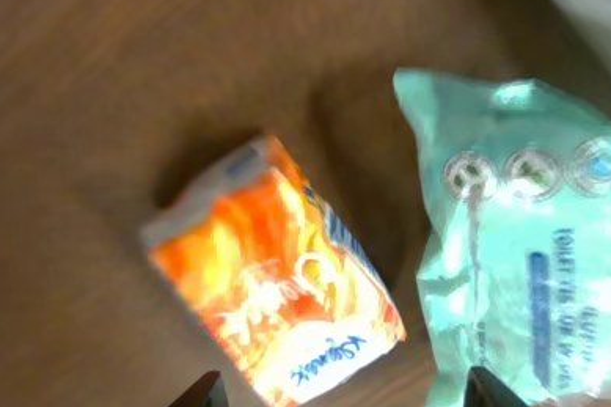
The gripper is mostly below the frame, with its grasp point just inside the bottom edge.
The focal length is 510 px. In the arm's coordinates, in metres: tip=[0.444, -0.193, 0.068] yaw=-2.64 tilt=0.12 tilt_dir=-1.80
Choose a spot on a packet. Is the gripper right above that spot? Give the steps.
Packet: pixel (256, 253)
Where the gripper would land: (329, 267)
Offset right in the image ≈ -0.020 m
Offset up in the image ≈ 0.005 m
Image right, in the arm's axes = (cos(yaw), sin(yaw)) = (cos(-2.64), sin(-2.64)) = (-0.877, -0.481)
Image up, in the arm's axes = (-sin(yaw), cos(yaw)) = (0.481, -0.877)
Move = offset right × image right + offset up × image up = -0.020 × (-0.877, -0.481) + 0.005 × (0.481, -0.877) = (0.020, 0.005) m
New position = tip + move = (0.444, -0.193) + (0.020, 0.005) = (0.464, -0.188) m
Distance to move = √(0.020² + 0.005²) = 0.021 m
Lined up (within 0.02 m)? 0.021 ≥ 0.02, so no
